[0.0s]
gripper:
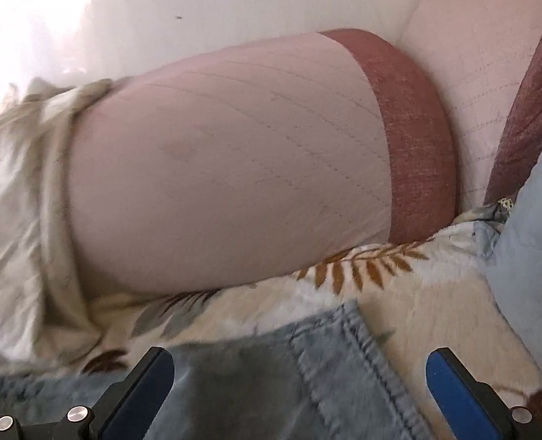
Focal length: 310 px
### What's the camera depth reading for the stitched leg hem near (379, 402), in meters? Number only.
0.175

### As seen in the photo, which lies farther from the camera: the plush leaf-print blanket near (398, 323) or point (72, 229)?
point (72, 229)

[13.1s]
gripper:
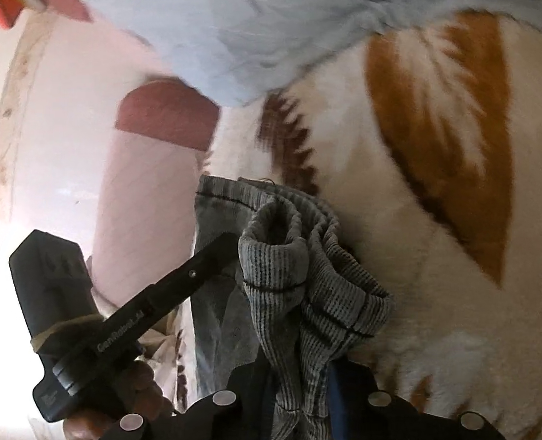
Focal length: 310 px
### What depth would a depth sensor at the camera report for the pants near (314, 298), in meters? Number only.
0.093

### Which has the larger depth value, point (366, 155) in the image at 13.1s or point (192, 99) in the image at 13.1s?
point (192, 99) in the image at 13.1s

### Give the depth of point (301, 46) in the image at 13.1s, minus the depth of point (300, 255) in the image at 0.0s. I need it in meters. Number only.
-0.067

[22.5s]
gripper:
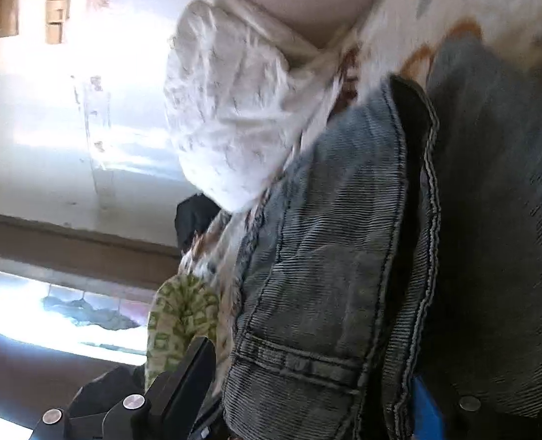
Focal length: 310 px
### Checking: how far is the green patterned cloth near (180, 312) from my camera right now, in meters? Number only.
0.684

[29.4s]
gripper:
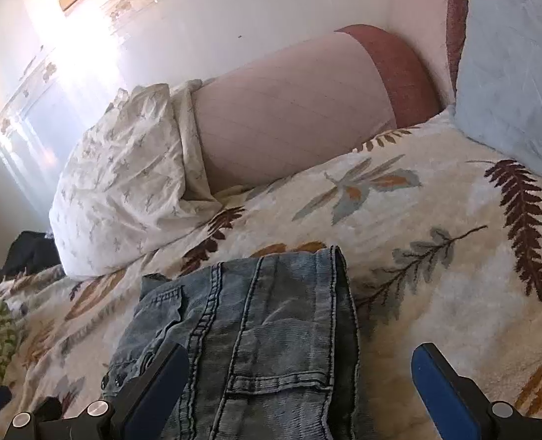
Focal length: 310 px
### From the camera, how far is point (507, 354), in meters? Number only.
0.136

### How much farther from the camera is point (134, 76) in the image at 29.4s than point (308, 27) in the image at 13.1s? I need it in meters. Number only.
0.515

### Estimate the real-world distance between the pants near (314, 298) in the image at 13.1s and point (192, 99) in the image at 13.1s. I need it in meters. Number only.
0.486

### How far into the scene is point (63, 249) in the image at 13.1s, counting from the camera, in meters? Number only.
0.179

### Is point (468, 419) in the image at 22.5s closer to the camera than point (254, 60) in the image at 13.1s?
yes

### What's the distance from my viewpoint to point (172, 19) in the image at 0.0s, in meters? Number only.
0.412

